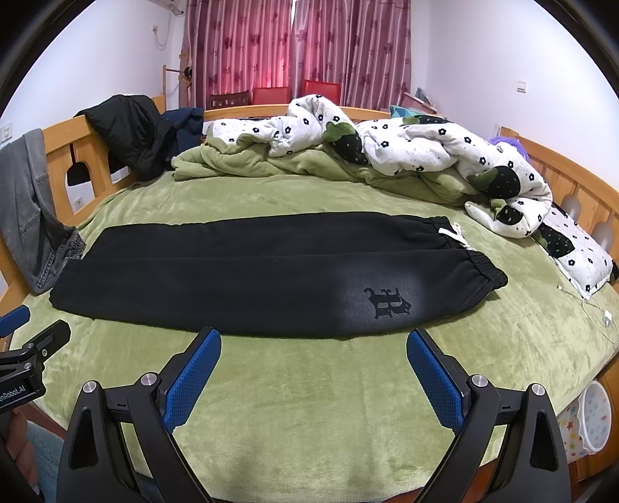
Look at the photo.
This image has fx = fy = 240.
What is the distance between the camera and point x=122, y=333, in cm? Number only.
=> 27
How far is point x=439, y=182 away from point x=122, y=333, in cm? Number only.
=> 92
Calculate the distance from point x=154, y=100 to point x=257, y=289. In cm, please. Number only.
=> 124
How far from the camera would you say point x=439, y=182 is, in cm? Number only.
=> 70
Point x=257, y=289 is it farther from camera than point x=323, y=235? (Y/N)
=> N.
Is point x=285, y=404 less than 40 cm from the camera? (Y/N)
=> Y.
